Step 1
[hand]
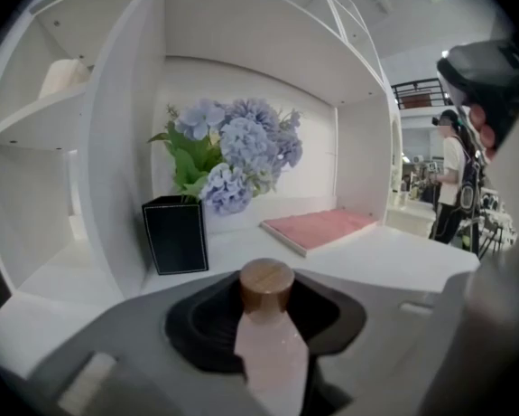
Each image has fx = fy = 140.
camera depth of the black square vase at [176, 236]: 187 mm
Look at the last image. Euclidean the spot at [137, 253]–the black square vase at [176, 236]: 79 mm
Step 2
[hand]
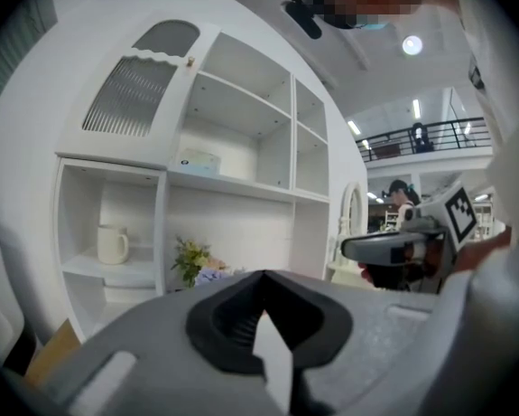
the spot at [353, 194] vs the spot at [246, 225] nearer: The spot at [246, 225]
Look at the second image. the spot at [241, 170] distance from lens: 669 mm
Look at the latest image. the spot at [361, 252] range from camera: 139 mm
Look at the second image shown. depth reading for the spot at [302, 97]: 687 mm
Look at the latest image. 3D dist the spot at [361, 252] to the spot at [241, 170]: 622 mm
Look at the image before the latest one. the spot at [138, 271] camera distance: 161 mm
